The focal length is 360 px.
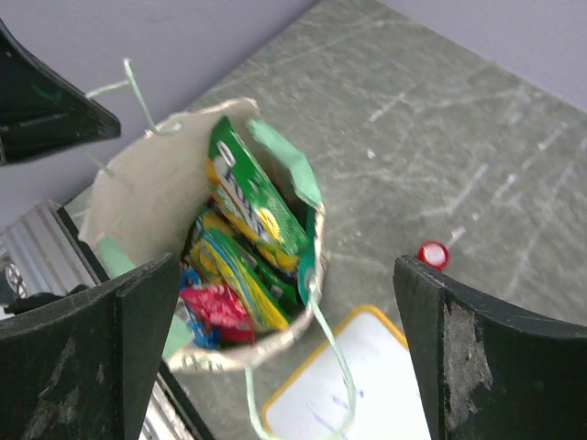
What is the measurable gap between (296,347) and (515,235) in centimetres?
33.4

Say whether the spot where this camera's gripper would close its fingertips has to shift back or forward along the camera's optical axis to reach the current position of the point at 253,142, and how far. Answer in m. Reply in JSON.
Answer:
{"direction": "forward", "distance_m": 0.176}

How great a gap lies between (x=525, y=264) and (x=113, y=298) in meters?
0.513

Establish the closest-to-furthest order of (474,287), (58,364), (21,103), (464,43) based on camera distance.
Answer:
(58,364) → (21,103) → (474,287) → (464,43)

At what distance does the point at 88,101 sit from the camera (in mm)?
230

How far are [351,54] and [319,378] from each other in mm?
553

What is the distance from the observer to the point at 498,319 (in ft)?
0.263

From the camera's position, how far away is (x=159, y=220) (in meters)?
0.366

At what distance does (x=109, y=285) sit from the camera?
0.337 feet

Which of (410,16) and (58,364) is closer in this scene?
(58,364)

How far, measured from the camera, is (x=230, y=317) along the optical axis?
37.8 cm

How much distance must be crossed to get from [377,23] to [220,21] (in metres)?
0.293

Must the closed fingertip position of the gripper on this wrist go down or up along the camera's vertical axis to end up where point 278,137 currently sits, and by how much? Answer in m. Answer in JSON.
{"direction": "up", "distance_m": 0.086}

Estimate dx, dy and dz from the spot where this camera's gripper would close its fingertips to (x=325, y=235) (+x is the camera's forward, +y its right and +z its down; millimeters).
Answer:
(382, 39, 9)

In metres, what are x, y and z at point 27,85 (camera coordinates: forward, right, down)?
(0.195, -0.149, -0.072)

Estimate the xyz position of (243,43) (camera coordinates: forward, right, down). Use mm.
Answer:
(700, -111, -340)

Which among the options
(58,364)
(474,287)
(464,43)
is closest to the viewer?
(58,364)

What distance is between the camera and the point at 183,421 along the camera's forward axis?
46.4cm

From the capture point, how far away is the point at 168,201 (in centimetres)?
36.1

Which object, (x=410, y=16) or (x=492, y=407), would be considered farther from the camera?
(x=410, y=16)

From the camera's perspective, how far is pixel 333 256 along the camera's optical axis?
1.698 feet

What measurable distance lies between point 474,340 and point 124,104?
67.0cm

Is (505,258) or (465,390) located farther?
(505,258)

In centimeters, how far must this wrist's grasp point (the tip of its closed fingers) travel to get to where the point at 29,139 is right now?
17.9

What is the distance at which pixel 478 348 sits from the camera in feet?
0.269

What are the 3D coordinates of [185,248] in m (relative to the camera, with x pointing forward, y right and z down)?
(0.414, -0.132, 0.036)

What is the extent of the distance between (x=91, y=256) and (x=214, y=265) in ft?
1.022
